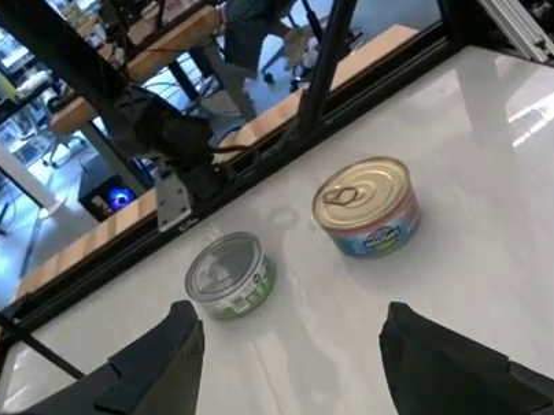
Operator: check: width of the can seen at (365, 207) < 5 cm?
Robot: No
Operator: Guess how far the can seen at (365, 207) is from the lens. Report lengths in cm. Roughly is fine.
Robot: 36 cm
